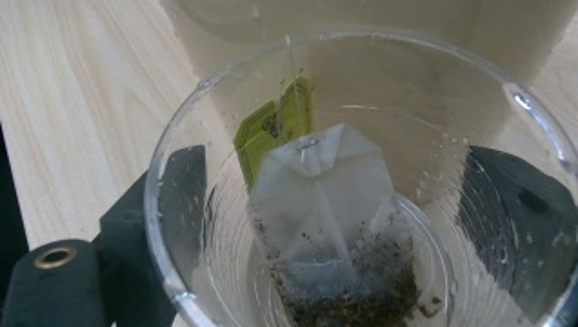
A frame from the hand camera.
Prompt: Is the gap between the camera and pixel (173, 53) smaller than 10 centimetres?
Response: No

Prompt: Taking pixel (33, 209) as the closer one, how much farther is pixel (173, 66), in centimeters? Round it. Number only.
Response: 5

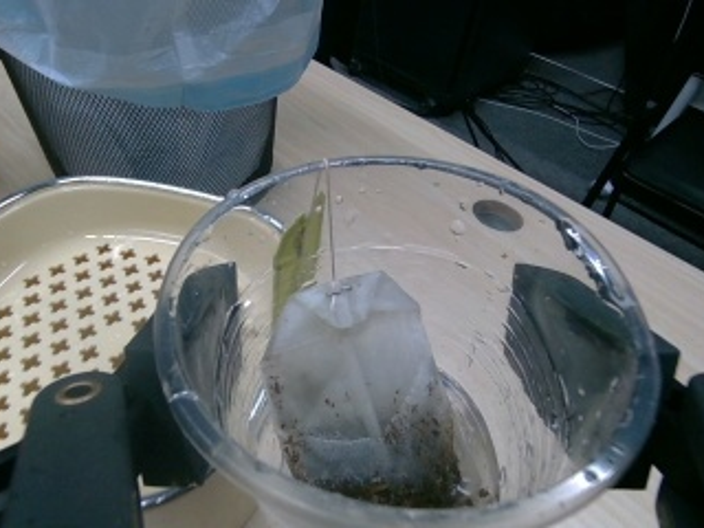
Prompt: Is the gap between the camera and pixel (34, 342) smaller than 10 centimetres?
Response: No

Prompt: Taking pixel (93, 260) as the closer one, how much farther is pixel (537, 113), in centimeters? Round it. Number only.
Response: 187

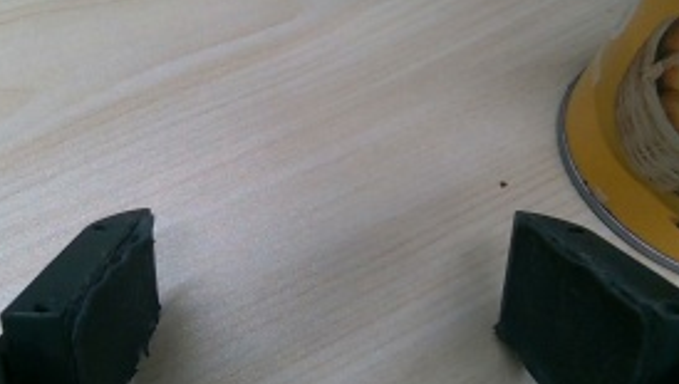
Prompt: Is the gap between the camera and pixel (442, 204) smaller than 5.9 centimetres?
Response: No

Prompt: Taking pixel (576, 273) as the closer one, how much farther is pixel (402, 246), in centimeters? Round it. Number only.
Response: 4

